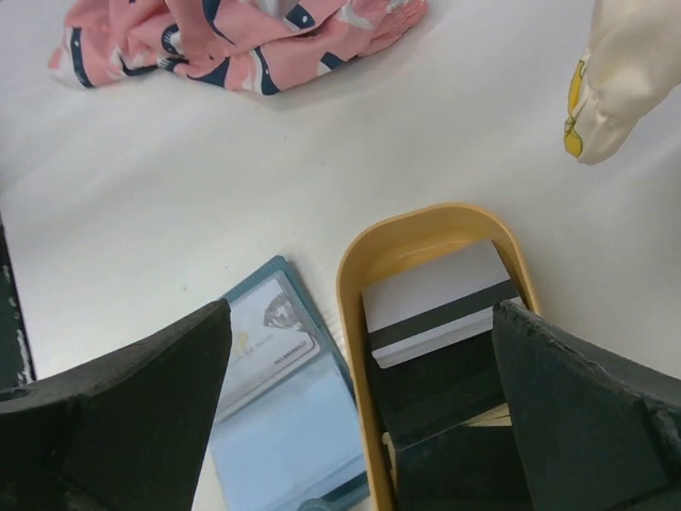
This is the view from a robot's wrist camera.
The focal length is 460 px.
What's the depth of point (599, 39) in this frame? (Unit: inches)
5.4
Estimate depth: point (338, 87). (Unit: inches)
14.2
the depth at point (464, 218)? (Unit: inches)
10.2
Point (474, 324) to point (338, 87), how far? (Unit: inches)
8.6
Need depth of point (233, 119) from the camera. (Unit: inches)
15.3
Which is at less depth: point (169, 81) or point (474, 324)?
point (474, 324)
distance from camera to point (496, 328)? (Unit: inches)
5.7
